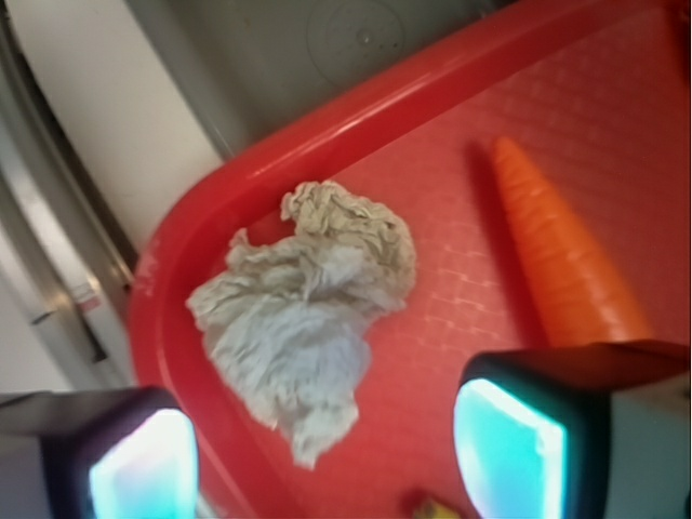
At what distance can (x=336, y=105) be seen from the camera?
104mm

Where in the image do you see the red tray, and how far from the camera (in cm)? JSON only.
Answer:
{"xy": [357, 103], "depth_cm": 10.3}

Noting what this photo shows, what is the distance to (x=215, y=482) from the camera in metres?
0.113

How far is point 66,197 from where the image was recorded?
119 mm

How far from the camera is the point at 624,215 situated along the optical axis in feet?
0.395

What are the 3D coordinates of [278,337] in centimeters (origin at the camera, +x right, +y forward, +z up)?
(-1.2, 8.8, -1.8)

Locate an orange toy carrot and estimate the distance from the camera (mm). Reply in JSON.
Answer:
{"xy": [562, 261], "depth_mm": 102}

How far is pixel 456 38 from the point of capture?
0.104 metres

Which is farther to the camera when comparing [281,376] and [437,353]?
[437,353]

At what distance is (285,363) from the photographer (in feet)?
0.289

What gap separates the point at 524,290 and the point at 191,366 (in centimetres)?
11.5

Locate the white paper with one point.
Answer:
(308, 314)

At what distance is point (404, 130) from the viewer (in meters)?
0.115

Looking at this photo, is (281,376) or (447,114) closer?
(281,376)

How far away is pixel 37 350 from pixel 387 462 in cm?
13.6

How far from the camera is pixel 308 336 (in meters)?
0.088

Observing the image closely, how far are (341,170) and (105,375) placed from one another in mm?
107

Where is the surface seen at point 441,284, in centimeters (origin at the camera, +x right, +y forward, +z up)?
(3.9, 12.2, -0.7)

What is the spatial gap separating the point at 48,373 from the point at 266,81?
13.4cm
